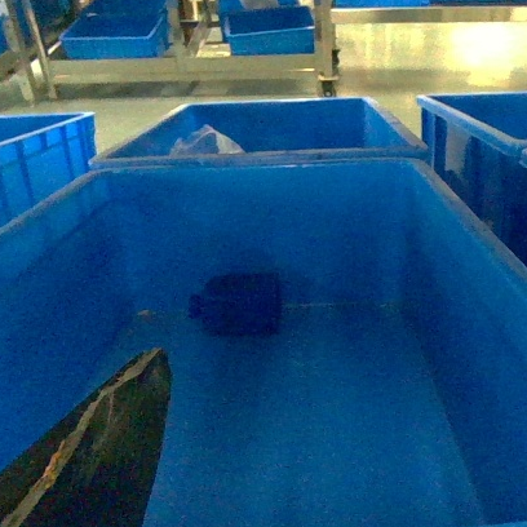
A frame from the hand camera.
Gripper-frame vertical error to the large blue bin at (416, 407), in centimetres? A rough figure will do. 25 centimetres down.
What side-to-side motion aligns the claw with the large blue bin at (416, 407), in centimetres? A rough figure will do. 6 centimetres right.
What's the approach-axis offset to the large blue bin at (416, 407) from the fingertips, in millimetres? 214 millimetres.
